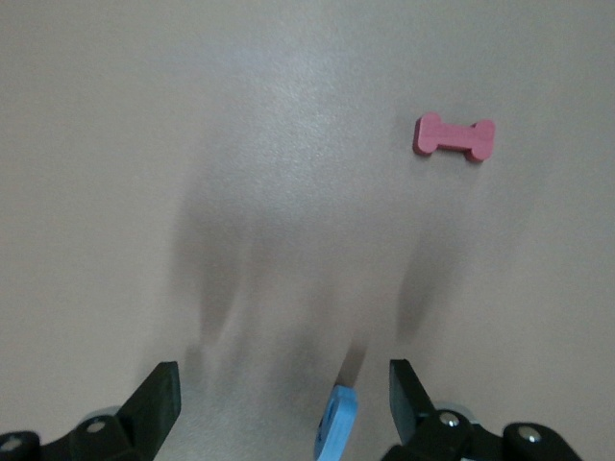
(1) I want to know how far the thin blue letter at pixel x=336, y=435 is from the camera. No need to be exact.
Solution: 0.15 metres
(2) Distance of the thin blue letter at pixel x=336, y=435 relative to point x=151, y=392? No need to be exact.
Solution: 0.08 metres
(3) Give the 3D distance separating point x=465, y=296 and point x=472, y=228. No need to be exact.
Solution: 0.03 metres
(4) Who is nearer to the camera, point x=472, y=228 or point x=151, y=392?
Solution: point x=151, y=392
(5) Could you tell me how far apart point x=452, y=316 and point x=574, y=323 really are? No need to be exact.
Solution: 0.06 metres
(6) How far away from the viewer does point x=574, y=323 sit? No need to be exact.
Solution: 0.17 metres
(7) Less than 0.08 metres from the camera: is that where point x=108, y=91 is? (yes/no)
Solution: no
(8) How far into the scene is point x=465, y=296, counting from the camera? No need to be exact.
Solution: 0.17 metres
